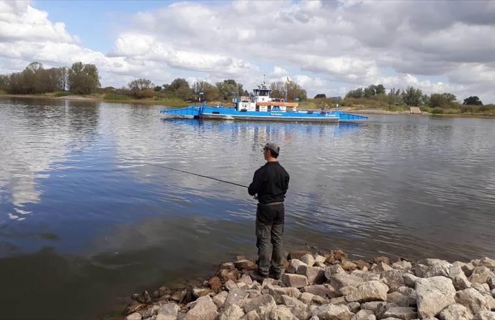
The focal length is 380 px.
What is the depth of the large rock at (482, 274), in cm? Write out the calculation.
Endpoints: (470, 275), (494, 275)
True size ≈ 38.8 cm
Apparent size = 494 - 470 = 24 px
Distance = focal length · true size / apparent size = 380 · 38.8 / 24 = 614.3 cm
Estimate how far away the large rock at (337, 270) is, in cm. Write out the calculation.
Endpoints: (324, 275), (344, 270)
True size ≈ 35.3 cm
Apparent size = √((344 - 324)² + (275 - 270)²) = 21 px
Distance = focal length · true size / apparent size = 380 · 35.3 / 21 = 638.8 cm
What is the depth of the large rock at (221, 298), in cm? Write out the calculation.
Endpoints: (214, 303), (227, 292)
True size ≈ 27.1 cm
Apparent size = √((227 - 214)² + (303 - 292)²) = 17 px
Distance = focal length · true size / apparent size = 380 · 27.1 / 17 = 605.8 cm
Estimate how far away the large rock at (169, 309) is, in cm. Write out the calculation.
Endpoints: (157, 310), (178, 311)
True size ≈ 31.4 cm
Apparent size = √((178 - 157)² + (311 - 310)²) = 21 px
Distance = focal length · true size / apparent size = 380 · 31.4 / 21 = 568.2 cm
